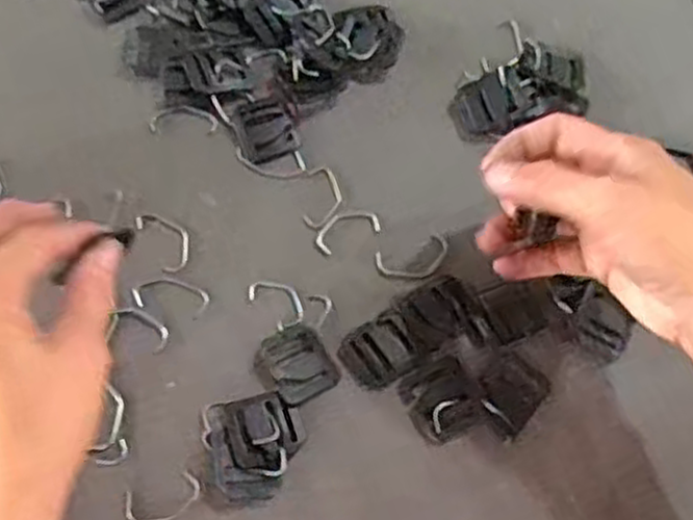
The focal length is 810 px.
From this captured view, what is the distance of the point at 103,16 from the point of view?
1.501 ft

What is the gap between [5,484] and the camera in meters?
0.26

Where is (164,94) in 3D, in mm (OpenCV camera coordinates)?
(-99, -90, 440)

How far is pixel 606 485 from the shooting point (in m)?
0.38

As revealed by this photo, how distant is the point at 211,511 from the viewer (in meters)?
0.36

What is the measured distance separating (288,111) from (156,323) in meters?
0.14

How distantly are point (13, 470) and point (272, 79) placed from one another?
0.26 metres

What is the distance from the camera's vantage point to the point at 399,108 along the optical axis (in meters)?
0.44

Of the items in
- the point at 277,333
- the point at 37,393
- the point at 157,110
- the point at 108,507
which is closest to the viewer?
the point at 37,393

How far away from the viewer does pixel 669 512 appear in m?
0.38

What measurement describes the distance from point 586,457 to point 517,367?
0.05 metres

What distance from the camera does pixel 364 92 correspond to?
0.45 m

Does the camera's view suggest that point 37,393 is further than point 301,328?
No

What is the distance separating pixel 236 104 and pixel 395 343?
0.513 feet

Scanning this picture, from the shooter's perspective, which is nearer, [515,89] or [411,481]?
[411,481]

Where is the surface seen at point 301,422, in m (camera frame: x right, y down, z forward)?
(-0.021, 0.076, 0.376)

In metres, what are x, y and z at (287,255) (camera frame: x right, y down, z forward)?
(-0.030, -0.002, 0.411)

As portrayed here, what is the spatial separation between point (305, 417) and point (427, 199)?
0.431 ft

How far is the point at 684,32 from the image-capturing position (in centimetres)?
49.8

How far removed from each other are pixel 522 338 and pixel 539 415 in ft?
0.12

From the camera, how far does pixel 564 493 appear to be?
37.9 centimetres

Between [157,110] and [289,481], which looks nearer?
[289,481]

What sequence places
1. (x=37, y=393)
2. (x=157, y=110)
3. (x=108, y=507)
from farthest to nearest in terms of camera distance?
(x=157, y=110) → (x=108, y=507) → (x=37, y=393)
